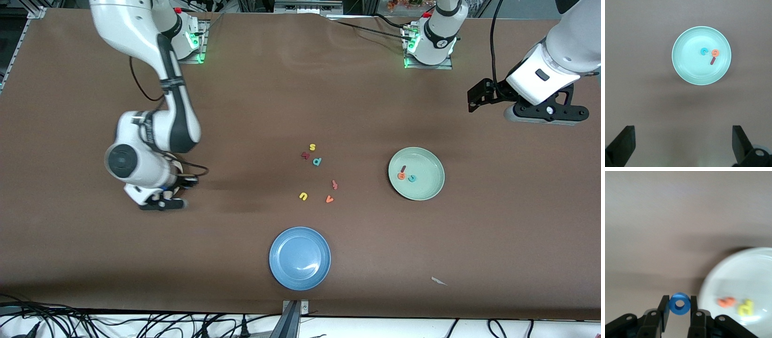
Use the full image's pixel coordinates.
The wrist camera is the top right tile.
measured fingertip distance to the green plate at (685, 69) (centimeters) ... 41
